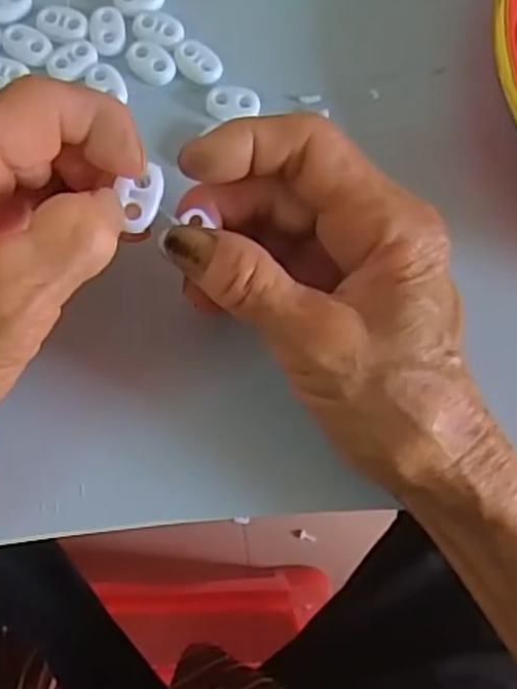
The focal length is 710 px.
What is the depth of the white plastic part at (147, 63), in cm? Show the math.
Edge pixels: (129, 46), (172, 80)
True size ≈ 2.3 cm
Size in pixels = √((172 − 129)² + (80 − 46)²) = 55 px
Distance from the camera = focal length × true size ÷ size in pixels = 710 × 2.3 ÷ 55 = 29.7 cm
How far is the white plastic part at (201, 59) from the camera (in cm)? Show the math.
Edge pixels: (178, 44), (216, 81)
True size ≈ 2.2 cm
Size in pixels = √((216 − 178)² + (81 − 44)²) = 53 px
Distance from the camera = focal length × true size ÷ size in pixels = 710 × 2.2 ÷ 53 = 29.5 cm
